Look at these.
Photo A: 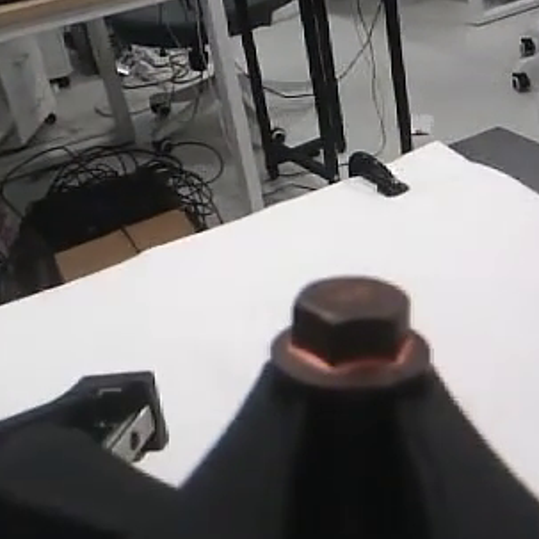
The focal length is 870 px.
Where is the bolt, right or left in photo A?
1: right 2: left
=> 1
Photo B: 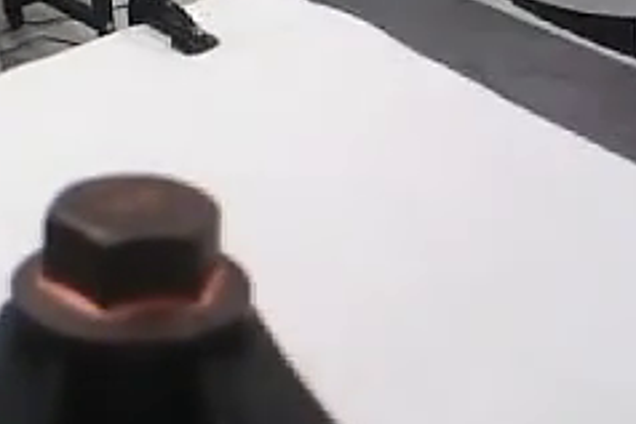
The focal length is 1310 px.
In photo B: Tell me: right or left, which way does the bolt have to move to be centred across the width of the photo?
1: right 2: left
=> 1
